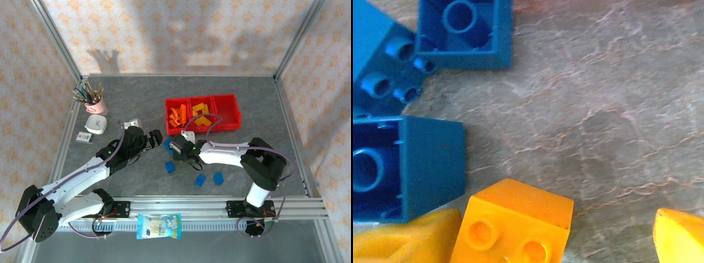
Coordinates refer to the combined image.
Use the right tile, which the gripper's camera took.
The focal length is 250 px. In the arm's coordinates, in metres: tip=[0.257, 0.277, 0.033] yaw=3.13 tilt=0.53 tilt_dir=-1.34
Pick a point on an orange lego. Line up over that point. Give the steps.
Orange lego: at (509, 235)
Going straight down, the gripper lands at: (559, 221)
Gap right in the picture ≈ -0.011 m
Gap up in the picture ≈ 0.002 m
Picture right, in the arm's axes = (cos(yaw), sin(yaw)) = (cos(3.13), sin(3.13)) = (-1.000, 0.012)
Picture up, in the arm's axes = (-sin(yaw), cos(yaw)) = (-0.012, -1.000)
Move = gap right × picture right + gap up × picture up = -0.011 × (-1.000, 0.012) + 0.002 × (-0.012, -1.000) = (0.011, -0.002) m
Goal = tip + move = (0.257, 0.277) + (0.011, -0.002) = (0.268, 0.275) m
Distance to move = √(0.011² + (-0.002)²) = 0.011 m
Already lined up (within 0.02 m)? 0.011 < 0.02, so yes
